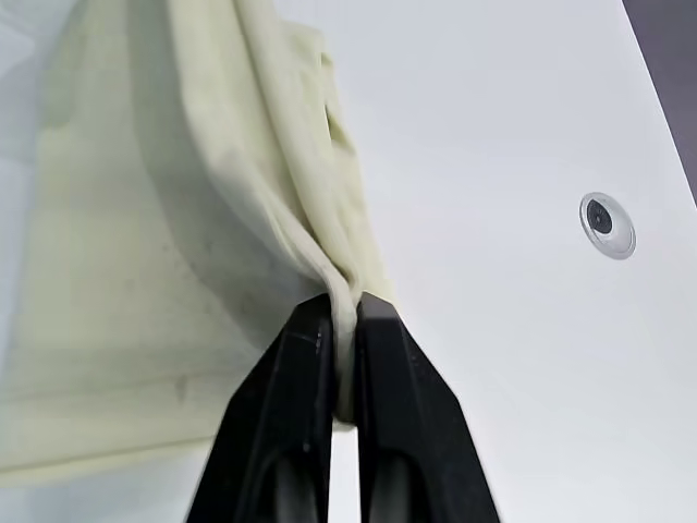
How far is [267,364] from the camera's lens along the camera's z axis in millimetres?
65

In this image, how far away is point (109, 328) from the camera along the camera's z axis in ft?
0.436

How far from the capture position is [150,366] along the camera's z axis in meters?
0.133

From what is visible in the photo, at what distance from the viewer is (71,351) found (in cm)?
12.8

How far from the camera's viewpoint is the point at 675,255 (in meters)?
0.289

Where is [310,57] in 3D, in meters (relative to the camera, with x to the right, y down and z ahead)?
(-0.022, -0.129, 0.193)

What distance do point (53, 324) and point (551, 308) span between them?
0.897 feet

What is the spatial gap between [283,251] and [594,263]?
0.262 meters

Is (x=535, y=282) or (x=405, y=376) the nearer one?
(x=405, y=376)

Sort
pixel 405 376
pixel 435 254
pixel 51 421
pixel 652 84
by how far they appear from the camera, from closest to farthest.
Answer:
pixel 405 376, pixel 51 421, pixel 435 254, pixel 652 84

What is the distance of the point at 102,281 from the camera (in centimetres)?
13.7

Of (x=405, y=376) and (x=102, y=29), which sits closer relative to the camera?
(x=405, y=376)

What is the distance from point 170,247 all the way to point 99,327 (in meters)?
0.041

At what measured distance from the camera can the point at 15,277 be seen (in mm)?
130

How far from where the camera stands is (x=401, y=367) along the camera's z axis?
0.065 meters

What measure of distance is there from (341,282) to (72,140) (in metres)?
0.153

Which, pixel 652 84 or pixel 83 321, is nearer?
pixel 83 321

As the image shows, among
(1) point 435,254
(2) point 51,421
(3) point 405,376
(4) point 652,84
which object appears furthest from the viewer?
(4) point 652,84

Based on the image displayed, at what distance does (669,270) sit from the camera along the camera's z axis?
0.280m

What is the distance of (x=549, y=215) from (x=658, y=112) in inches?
9.70

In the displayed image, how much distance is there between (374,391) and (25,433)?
0.139 m

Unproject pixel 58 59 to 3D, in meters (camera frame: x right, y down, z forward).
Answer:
(-0.140, -0.106, 0.156)

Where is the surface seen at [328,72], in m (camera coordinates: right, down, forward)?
(-0.013, -0.132, 0.211)
